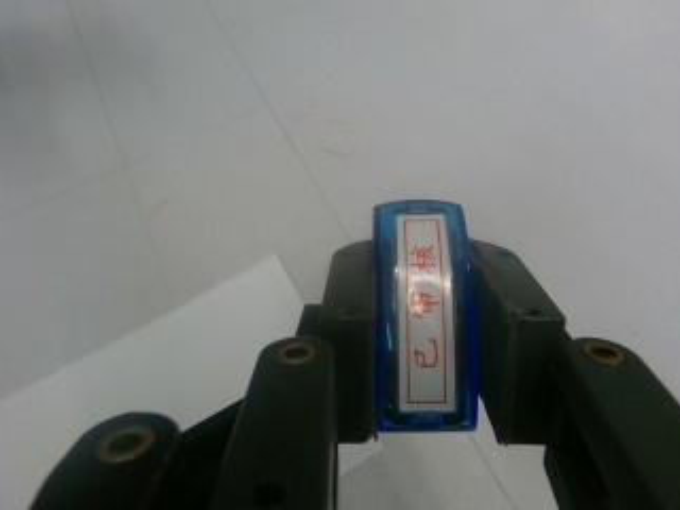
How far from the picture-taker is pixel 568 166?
240 mm

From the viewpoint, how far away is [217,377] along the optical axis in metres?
0.212

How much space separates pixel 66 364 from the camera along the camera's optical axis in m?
0.227

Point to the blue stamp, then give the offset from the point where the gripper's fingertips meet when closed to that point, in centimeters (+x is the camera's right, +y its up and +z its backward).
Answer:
(423, 309), offset (-0.3, -0.4, 2.5)

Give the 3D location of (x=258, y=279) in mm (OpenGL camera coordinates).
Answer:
(-40, -12, -233)

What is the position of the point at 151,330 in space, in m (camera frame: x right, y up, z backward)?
(-0.089, -0.036, -0.228)

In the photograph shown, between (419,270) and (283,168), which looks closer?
(419,270)

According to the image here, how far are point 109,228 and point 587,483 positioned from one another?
0.855 feet

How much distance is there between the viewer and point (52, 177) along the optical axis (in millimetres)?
286

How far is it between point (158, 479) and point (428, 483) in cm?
14.9

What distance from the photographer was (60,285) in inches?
9.80

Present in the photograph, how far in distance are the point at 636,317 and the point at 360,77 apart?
0.687 ft

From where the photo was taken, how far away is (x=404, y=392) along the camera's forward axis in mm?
83

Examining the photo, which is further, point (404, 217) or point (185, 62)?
point (185, 62)

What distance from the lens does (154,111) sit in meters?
0.302

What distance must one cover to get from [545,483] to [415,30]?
0.278 metres

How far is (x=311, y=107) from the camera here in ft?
0.939

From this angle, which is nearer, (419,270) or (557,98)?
(419,270)
